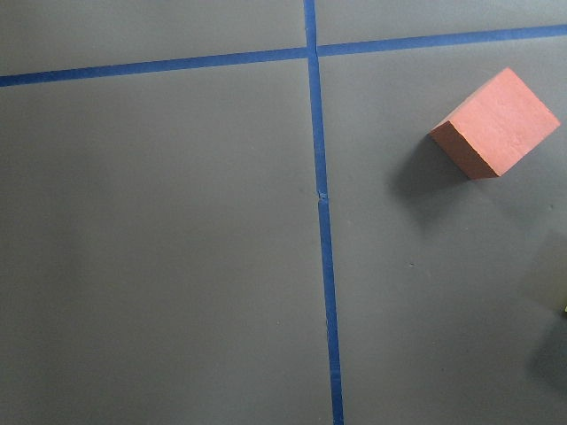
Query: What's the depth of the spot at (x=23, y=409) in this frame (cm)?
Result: Approx. 40 cm
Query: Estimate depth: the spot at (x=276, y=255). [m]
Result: Approx. 0.38 m
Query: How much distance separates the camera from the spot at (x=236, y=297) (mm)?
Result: Approx. 387 mm
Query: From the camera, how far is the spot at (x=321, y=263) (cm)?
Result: Approx. 38 cm
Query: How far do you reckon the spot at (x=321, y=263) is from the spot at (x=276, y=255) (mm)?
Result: Approx. 42 mm
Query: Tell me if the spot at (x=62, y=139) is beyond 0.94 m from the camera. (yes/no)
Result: No
